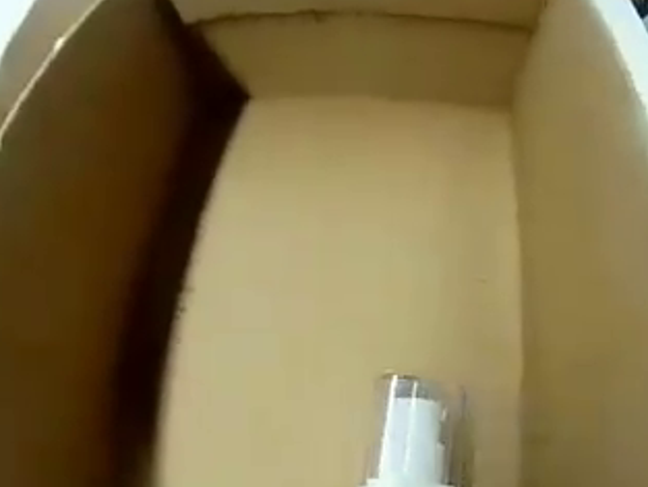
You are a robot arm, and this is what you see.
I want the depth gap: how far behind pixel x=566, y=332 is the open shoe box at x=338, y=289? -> By about 0.051 m.
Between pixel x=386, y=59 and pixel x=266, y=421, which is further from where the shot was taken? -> Pixel x=386, y=59, by depth.
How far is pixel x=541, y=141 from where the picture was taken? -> Close to 0.140 m.
